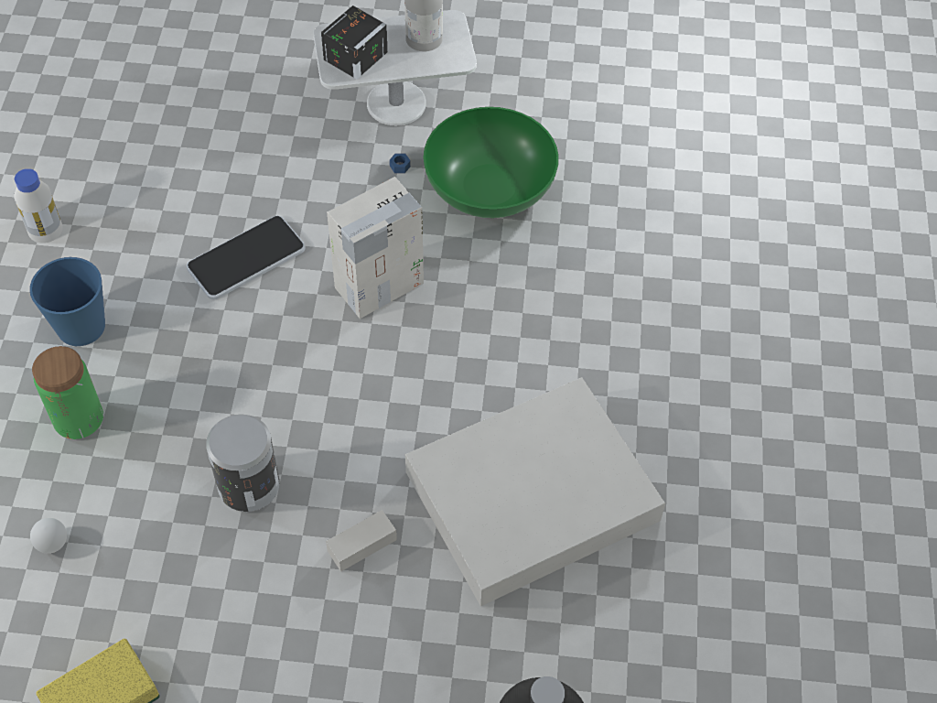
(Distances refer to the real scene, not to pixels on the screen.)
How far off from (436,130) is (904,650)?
0.91 m

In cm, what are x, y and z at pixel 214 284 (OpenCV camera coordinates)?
(-33.4, -8.9, 186.0)

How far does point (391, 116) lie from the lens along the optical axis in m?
2.03

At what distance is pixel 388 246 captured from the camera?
176.1 cm

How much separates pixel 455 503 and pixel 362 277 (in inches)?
12.71

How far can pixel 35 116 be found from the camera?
6.662 feet

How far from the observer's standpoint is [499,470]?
1.67 meters

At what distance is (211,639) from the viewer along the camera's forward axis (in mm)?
1595

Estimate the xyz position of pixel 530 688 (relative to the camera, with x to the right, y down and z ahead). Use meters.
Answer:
(0.056, 0.306, 1.283)

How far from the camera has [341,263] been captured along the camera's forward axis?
1.79 m

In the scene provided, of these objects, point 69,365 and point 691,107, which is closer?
point 69,365

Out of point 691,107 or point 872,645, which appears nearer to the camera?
point 872,645

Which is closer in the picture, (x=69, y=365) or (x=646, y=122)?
(x=69, y=365)

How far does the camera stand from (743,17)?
2167 millimetres

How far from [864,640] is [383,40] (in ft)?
3.26

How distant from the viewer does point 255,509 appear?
1679mm

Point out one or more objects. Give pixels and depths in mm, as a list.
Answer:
- phone (245,257): 1885 mm
- can (243,462): 1596 mm

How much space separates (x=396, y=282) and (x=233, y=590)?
455mm
